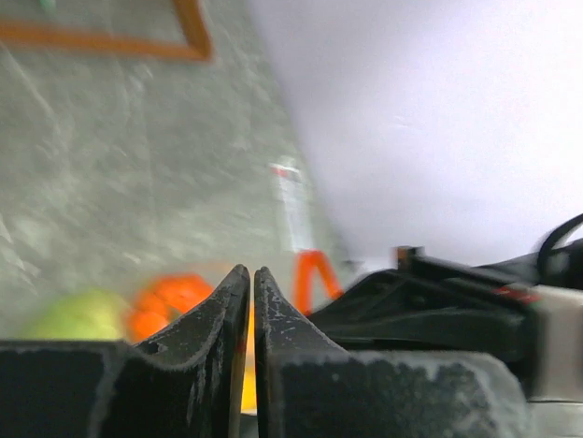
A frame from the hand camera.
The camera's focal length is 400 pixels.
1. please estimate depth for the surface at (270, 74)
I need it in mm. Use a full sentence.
Along the camera's viewing axis, the surface at (270, 74) is 827mm out.
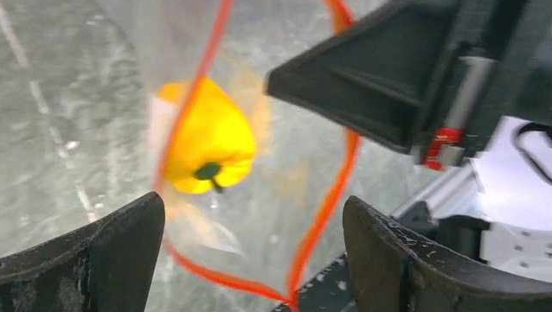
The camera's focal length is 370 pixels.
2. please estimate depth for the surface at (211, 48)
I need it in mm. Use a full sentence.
Along the camera's viewing axis, the surface at (211, 48) is 431mm out.
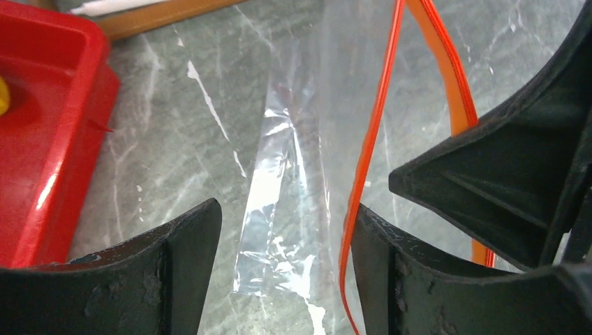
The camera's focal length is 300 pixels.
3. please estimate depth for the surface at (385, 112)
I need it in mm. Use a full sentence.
Along the camera's viewing axis, the surface at (385, 112) is 350mm out.
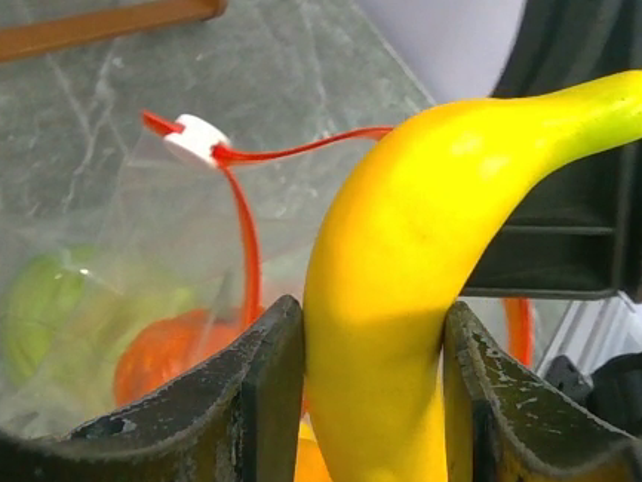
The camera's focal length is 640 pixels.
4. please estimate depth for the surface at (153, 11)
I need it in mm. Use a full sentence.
Along the camera's viewing axis, the surface at (153, 11) is 542mm out.
